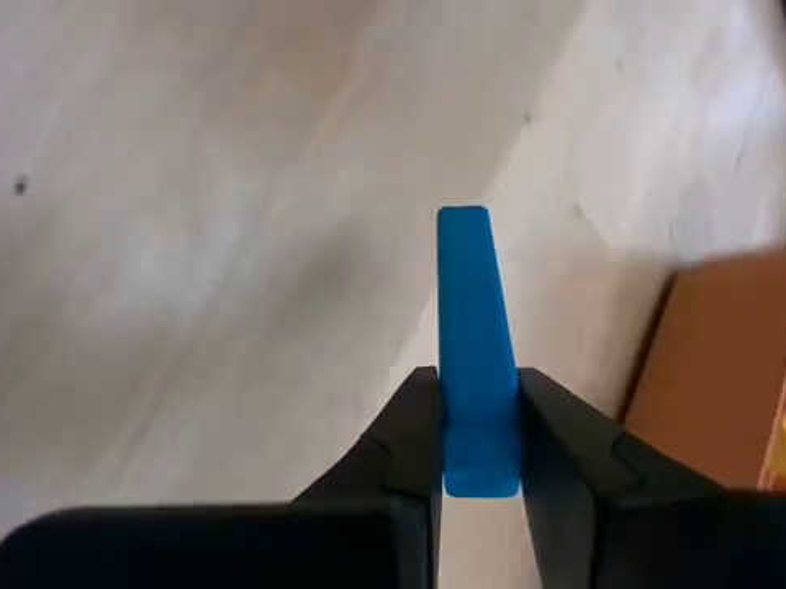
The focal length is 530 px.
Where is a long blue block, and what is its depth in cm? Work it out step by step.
Position in the image: (475, 352)
Edges: (438, 353), (512, 350)
Size in the image = √((512 - 438)² + (353 - 350)²) = 74 px
True size ≈ 1.4 cm
Distance from the camera = focal length × true size / size in the image = 530 × 1.4 / 74 = 10.0 cm
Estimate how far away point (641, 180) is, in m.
0.294
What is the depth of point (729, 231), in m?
0.373
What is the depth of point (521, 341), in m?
0.234
